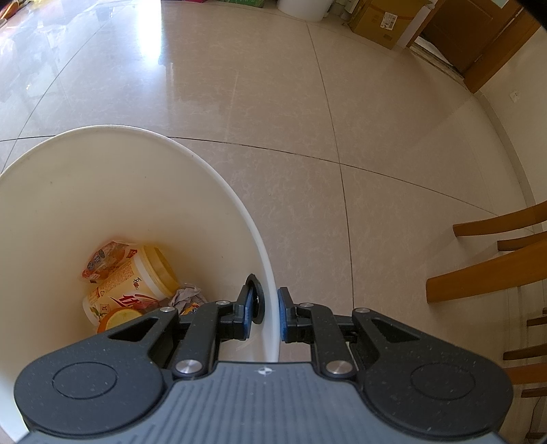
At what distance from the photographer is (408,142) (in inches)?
24.83

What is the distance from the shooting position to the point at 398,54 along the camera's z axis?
36.30 inches

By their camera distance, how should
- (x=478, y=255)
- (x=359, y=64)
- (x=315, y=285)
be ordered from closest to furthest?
(x=315, y=285) < (x=478, y=255) < (x=359, y=64)

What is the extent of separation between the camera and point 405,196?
0.547 meters

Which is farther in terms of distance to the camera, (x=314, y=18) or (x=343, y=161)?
(x=314, y=18)

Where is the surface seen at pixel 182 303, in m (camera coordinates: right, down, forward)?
(-0.103, 0.085, 0.293)

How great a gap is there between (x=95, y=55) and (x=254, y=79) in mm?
487

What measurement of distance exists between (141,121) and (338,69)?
617 mm

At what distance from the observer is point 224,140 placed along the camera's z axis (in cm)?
46.2

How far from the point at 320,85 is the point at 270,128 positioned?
259 millimetres

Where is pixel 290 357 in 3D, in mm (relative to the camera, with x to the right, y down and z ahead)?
(37, 191, 363)

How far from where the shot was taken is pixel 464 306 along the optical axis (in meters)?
0.500

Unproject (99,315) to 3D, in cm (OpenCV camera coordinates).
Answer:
(-20.3, 9.8, 25.0)

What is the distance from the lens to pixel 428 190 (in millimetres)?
586

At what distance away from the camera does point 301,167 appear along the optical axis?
19.18 inches

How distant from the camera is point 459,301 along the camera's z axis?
0.499 meters

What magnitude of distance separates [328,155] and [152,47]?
574 mm

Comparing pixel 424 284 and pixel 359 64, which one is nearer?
pixel 424 284

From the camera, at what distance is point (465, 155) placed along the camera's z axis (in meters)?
0.747

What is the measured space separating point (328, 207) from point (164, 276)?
1.046 feet

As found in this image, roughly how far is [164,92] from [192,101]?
0.249 feet

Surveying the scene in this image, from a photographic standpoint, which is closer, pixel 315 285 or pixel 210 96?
pixel 315 285

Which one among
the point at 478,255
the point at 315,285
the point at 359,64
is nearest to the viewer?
the point at 315,285
